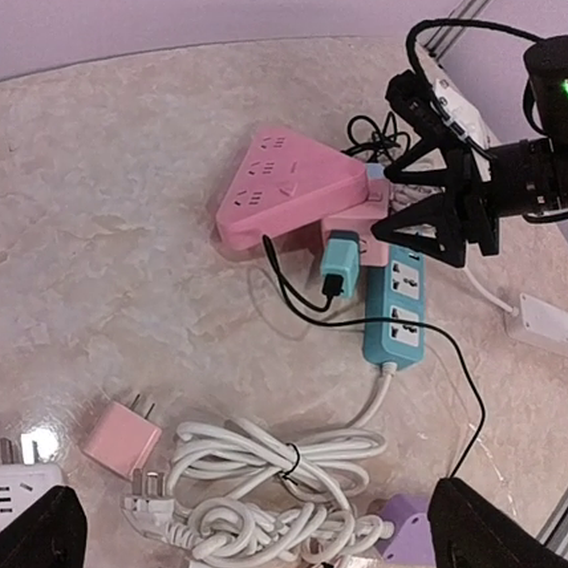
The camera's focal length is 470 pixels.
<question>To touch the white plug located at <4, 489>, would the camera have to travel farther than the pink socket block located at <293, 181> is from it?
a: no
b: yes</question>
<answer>a</answer>
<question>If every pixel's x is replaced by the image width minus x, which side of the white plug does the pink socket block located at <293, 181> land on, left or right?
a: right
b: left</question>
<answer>b</answer>
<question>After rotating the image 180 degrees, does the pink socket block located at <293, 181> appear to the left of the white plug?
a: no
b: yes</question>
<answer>b</answer>
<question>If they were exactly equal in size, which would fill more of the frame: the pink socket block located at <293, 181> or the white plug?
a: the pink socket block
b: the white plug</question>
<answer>b</answer>
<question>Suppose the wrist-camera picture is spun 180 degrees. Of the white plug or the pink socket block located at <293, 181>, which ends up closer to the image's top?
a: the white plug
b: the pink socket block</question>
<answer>a</answer>
